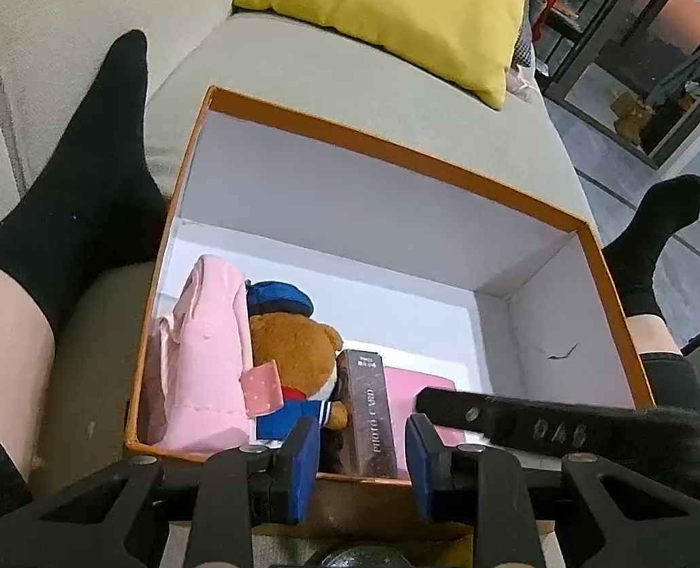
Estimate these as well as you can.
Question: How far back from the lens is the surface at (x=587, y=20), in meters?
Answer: 1.932 meters.

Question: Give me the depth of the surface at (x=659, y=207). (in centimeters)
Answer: Estimated at 50.1 centimeters.

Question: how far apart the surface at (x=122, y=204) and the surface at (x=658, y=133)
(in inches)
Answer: Straight line: 122.3 inches.

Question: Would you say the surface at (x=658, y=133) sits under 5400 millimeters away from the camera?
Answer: yep

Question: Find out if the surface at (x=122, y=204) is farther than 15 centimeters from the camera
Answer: yep

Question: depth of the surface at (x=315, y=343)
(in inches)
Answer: Somewhere near 10.2 inches.

